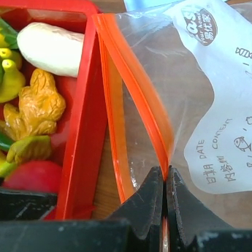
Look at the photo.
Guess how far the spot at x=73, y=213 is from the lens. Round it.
0.32m
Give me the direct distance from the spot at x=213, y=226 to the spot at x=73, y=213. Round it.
0.27m
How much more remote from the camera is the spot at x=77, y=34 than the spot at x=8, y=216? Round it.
0.08m
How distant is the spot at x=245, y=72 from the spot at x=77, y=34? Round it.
0.20m
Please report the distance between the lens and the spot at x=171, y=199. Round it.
0.10m
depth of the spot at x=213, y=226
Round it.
0.07m
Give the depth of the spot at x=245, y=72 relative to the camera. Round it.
0.25m
